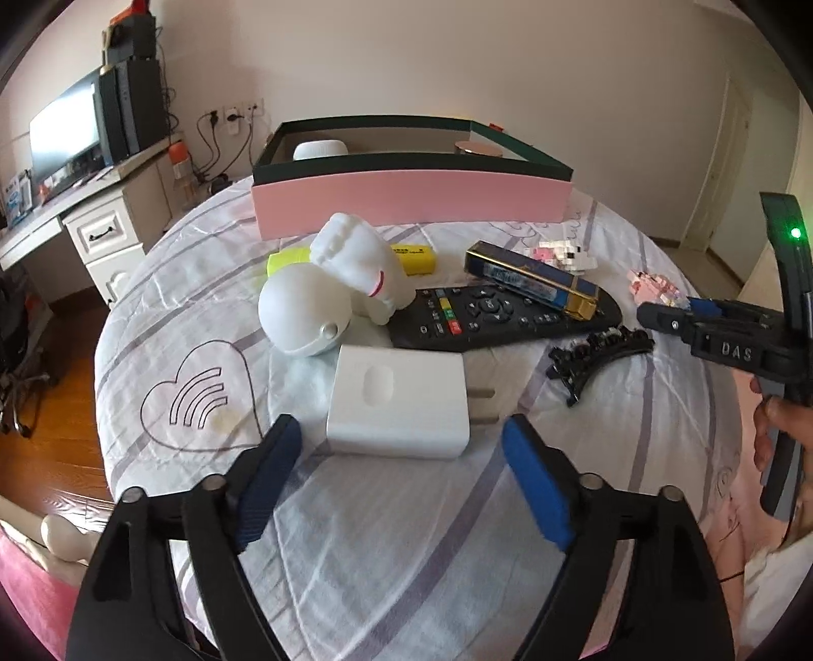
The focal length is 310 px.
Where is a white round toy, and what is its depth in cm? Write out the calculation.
Position in the image: (303, 308)
Opposite edges: (277, 348), (327, 273)
Span in the image = sqrt((327 - 277)**2 + (348 - 273)**2) = 90 px
Real span ~ 3.9 cm
Distance = focal length * real span / span in the image = 310 * 3.9 / 90 = 13.4 cm
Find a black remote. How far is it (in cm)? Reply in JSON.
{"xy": [458, 320], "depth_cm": 15.2}
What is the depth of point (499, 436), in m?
0.117
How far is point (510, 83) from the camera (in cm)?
102.5
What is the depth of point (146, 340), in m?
0.139
